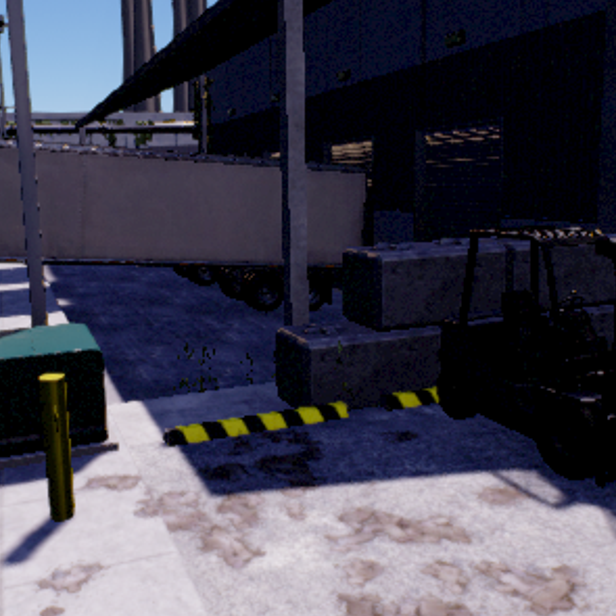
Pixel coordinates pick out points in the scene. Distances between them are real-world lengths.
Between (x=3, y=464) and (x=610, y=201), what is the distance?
9.96m

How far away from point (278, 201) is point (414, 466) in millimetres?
11635

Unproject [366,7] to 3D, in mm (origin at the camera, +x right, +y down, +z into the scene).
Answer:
(1474, -8034, 17753)

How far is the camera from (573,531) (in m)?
5.65

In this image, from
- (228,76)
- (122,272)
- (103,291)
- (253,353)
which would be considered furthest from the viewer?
(228,76)

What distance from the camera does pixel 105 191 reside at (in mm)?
15461

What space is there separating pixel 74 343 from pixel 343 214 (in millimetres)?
12415

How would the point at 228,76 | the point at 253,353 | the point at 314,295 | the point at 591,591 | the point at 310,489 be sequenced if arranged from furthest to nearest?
the point at 228,76 → the point at 314,295 → the point at 253,353 → the point at 310,489 → the point at 591,591

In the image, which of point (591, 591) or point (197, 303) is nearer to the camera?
point (591, 591)

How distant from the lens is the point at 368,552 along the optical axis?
5.28 metres

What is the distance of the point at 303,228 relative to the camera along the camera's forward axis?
894 cm

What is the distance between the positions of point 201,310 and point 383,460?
11.6 metres

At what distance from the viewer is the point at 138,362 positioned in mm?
12129

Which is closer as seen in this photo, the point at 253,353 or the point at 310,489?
the point at 310,489

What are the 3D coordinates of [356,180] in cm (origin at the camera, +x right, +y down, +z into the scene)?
(121, -349, 1830)

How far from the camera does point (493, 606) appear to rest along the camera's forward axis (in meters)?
4.68

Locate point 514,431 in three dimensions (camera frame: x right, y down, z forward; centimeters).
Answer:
(222, 134, 774)

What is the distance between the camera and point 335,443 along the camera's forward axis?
7.34 m

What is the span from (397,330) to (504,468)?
2.42 meters

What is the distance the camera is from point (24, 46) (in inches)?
283

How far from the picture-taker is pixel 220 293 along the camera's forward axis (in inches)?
827

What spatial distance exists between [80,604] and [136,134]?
76.9 m

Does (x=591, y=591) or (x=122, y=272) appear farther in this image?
(x=122, y=272)
